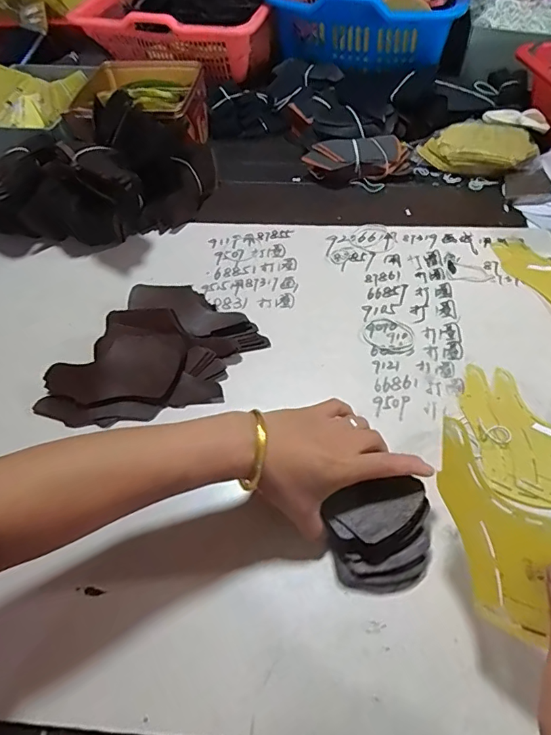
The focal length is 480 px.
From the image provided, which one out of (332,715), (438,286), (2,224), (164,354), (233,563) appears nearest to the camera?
(332,715)

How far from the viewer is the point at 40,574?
1.496ft

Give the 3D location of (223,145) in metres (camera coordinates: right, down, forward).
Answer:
(-0.097, -0.416, 0.847)

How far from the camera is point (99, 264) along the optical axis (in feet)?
2.217

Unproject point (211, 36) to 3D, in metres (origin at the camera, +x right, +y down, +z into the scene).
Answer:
(-0.123, -0.638, 0.845)

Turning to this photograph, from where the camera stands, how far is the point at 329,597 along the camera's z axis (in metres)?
0.427

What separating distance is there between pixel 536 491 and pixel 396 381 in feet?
0.550

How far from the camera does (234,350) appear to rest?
1.855ft

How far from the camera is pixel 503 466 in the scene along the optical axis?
472 mm

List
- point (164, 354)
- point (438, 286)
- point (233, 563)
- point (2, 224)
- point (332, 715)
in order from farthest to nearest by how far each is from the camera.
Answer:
point (2, 224) > point (438, 286) > point (164, 354) > point (233, 563) > point (332, 715)

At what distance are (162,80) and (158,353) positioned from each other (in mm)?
600

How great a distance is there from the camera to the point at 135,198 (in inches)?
26.88

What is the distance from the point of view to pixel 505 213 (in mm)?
697

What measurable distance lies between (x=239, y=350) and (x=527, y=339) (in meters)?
0.340

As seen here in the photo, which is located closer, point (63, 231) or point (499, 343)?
point (499, 343)

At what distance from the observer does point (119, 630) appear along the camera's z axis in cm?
43.5

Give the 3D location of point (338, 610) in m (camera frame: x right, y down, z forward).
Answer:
(0.053, 0.194, 0.422)

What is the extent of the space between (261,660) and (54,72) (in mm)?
965

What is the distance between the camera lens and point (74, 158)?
60.7cm

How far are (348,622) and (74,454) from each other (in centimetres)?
25.5

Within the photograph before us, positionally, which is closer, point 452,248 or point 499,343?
point 499,343

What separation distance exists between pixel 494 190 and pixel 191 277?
1.650 feet

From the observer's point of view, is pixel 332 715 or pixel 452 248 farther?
pixel 452 248
